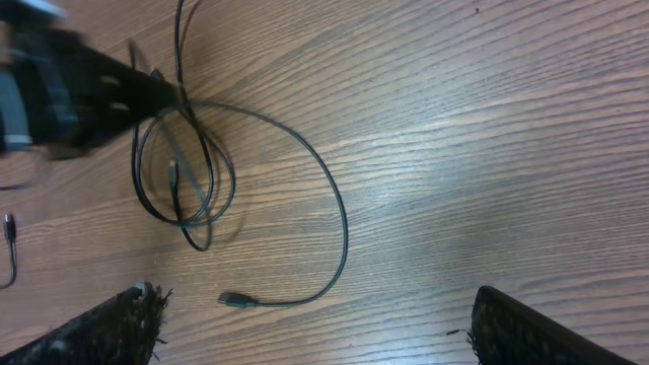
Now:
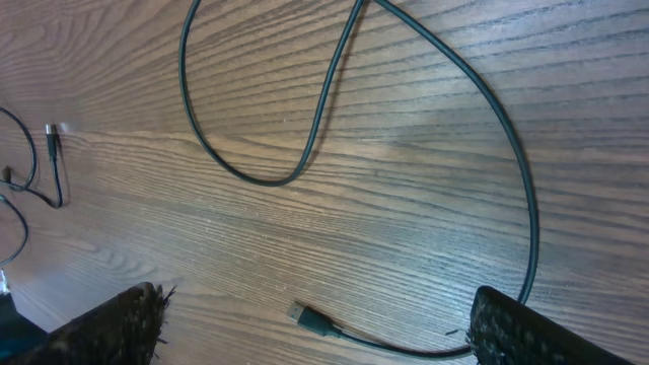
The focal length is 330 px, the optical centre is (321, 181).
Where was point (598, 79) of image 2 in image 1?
[334, 111]
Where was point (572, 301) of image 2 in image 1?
[362, 219]
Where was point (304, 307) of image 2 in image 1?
[230, 293]
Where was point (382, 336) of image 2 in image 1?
[282, 291]
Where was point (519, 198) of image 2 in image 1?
[323, 172]
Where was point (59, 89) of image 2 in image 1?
[31, 191]
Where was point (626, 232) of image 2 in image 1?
[368, 174]
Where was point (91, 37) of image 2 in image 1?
hidden
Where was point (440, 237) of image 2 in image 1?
[296, 208]
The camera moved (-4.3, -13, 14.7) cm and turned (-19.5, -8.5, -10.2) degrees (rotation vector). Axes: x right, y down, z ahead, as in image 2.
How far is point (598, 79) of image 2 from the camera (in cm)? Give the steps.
In image 1: (334, 111)
Lens distortion: small
Corrected for the turn = (334, 111) rotated by (19.5, 8.5, 10.2) degrees = (415, -15)
Shift in x = 415 - 598 = -183 px
Pixels from centre = 415 - 321 = 94 px
Depth = (focal length · move right - pixels from centre · move ahead) / shift = (330 · (-4.3) - 94 · 14.7) / (-183) = (-1419 - 1381.8) / (-183) = -2800.8 / (-183) = 15.3 cm
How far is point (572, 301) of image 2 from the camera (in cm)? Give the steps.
In image 1: (362, 219)
Lens distortion: small
Corrected for the turn = (362, 219) rotated by (19.5, 8.5, 10.2) degrees = (417, 117)
Shift in y = 117 - 301 = -184 px
Pixels from centre = 117 - 181 = -64 px
Depth = (focal length · move down - pixels from centre · move ahead) / shift = (330 · (-13) - (-64) · 14.7) / (-184) = (-4290 - (-940.8)) / (-184) = -3349.2 / (-184) = 18.2 cm
